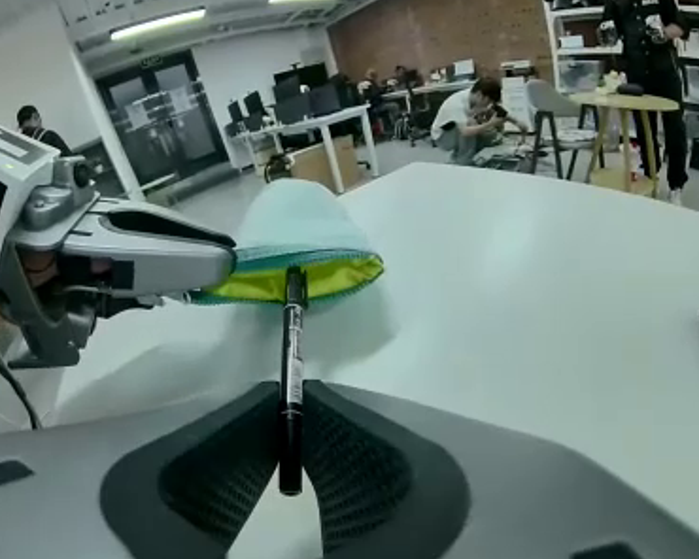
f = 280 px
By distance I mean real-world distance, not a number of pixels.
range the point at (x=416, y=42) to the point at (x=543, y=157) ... 3.1 m
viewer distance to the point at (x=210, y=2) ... 2.4 m
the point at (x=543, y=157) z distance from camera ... 2.5 m
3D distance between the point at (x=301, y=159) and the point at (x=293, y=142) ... 1.3 m
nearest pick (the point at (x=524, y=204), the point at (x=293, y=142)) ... The point at (x=524, y=204)
